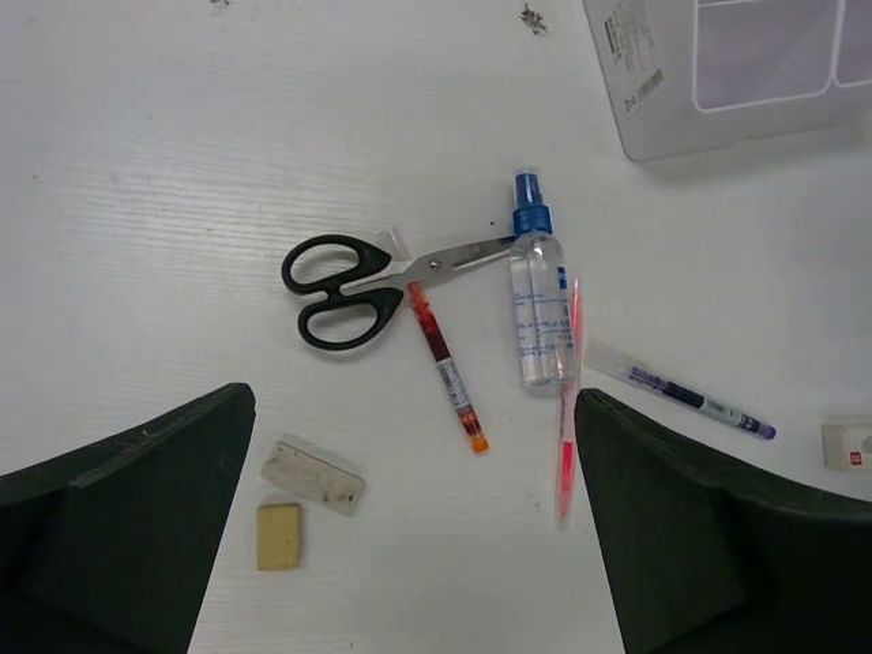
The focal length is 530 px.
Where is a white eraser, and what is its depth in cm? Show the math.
Pixel: (292, 469)
Opposite edges: (269, 458), (357, 501)
Size in pixels = sqrt((357 - 269)**2 + (501 - 458)**2) = 98 px
Real size ~ 5.4 cm
Depth = focal length * real size / size in pixels = 530 * 5.4 / 98 = 29.2 cm
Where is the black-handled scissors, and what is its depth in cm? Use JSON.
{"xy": [374, 285], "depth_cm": 30.2}
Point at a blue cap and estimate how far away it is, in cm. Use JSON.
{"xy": [532, 217], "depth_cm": 31.6}
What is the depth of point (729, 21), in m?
0.301
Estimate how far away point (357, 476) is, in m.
0.299
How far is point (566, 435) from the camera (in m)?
0.326
